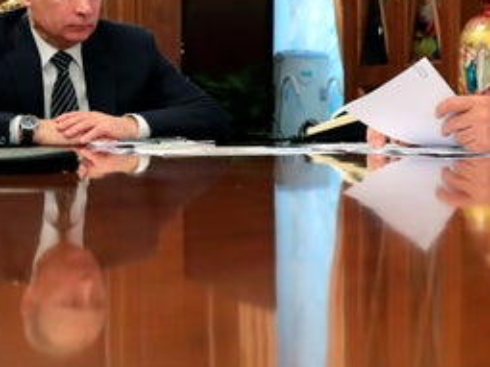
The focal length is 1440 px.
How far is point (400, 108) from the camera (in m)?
2.395
